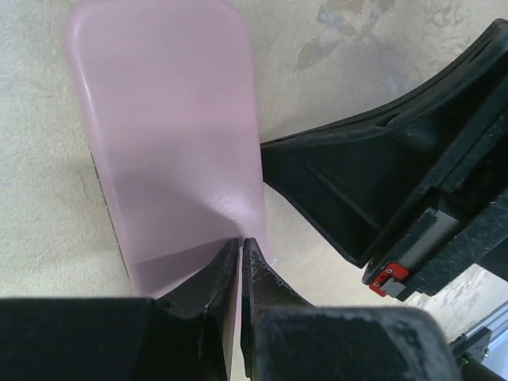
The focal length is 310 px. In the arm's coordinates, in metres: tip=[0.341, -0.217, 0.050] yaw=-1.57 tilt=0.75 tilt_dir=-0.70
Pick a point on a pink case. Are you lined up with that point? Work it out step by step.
Pink case: pixel (163, 67)
Going straight down, the gripper lands at: (211, 222)
Gap right in the picture: about -0.030 m
Gap up in the picture: about 0.078 m
Picture right, in the arm's axes = (cos(yaw), sin(yaw)) = (cos(-1.57), sin(-1.57)) = (0.001, -1.000)
Picture up, in the arm's axes = (-sin(yaw), cos(yaw)) = (1.000, 0.001)
Move = gap right * picture right + gap up * picture up = -0.030 * (0.001, -1.000) + 0.078 * (1.000, 0.001) = (0.078, 0.030) m
Target = tip + move = (0.341, -0.217) + (0.078, 0.030) = (0.419, -0.187) m
Distance to move = sqrt(0.078^2 + 0.030^2) = 0.084 m
Lined up (within 0.02 m)? 0.084 >= 0.02, so no
